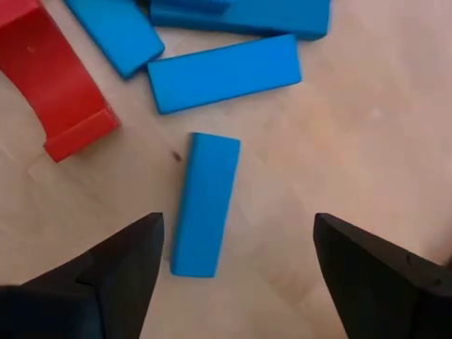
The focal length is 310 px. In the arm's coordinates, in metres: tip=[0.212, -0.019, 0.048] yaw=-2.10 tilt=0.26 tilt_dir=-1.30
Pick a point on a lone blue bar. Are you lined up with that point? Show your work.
Lone blue bar: at (204, 203)
Going straight down, the gripper lands at: (213, 191)
Error right in the image ~ -0.004 m
Error up in the image ~ -0.007 m
Image right, in the arm's axes = (cos(yaw), sin(yaw)) = (cos(-2.10), sin(-2.10)) = (-0.505, -0.863)
Image up, in the arm's axes = (-sin(yaw), cos(yaw)) = (0.863, -0.505)
Move = error right * image right + error up * image up = -0.004 * (-0.505, -0.863) + (-0.007) * (0.863, -0.505) = (-0.004, 0.007) m
Goal = tip + move = (0.212, -0.019) + (-0.004, 0.007) = (0.208, -0.012) m
Length of the move = sqrt((-0.004)**2 + 0.007**2) = 0.008 m
Lined up (within 0.02 m)? 0.008 < 0.02, so yes
